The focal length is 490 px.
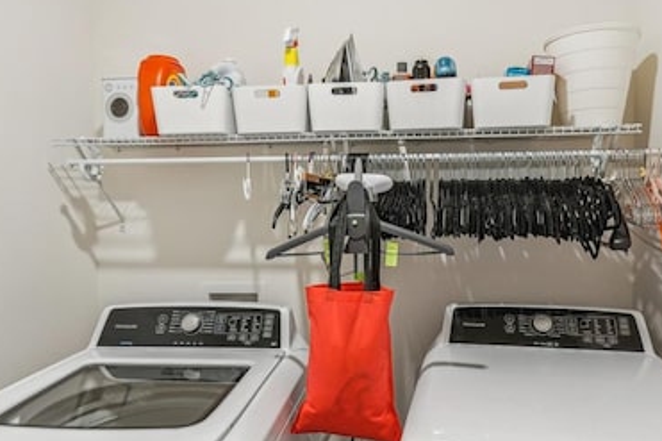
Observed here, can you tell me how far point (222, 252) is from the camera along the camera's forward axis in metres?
1.94

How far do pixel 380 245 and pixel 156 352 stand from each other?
90 centimetres

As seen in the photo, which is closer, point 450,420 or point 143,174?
point 450,420

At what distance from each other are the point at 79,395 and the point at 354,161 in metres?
1.02

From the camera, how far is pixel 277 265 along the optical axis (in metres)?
1.89

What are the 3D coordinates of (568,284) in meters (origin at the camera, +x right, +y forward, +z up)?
(0.86, 1.67, -0.23)

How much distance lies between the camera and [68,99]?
1.90 metres

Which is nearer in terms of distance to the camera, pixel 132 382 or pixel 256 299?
pixel 132 382

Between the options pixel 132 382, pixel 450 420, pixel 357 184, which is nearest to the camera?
pixel 450 420

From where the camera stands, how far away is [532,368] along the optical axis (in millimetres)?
1255

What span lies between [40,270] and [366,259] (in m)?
1.21

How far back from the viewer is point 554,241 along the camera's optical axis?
1.66 metres

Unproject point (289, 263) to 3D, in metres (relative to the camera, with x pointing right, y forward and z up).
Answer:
(-0.14, 1.88, -0.16)

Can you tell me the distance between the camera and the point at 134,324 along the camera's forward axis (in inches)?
69.3

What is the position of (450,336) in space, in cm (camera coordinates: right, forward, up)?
(39, 152, -37)

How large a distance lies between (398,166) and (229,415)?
886 mm

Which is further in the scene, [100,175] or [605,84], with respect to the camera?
[100,175]

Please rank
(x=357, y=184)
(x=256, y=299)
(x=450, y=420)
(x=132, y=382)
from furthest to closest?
1. (x=256, y=299)
2. (x=132, y=382)
3. (x=357, y=184)
4. (x=450, y=420)

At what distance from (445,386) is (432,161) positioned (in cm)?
75

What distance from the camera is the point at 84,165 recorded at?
5.84ft

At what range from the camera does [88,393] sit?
1465mm

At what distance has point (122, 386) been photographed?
150 centimetres

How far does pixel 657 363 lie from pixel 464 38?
4.02 feet
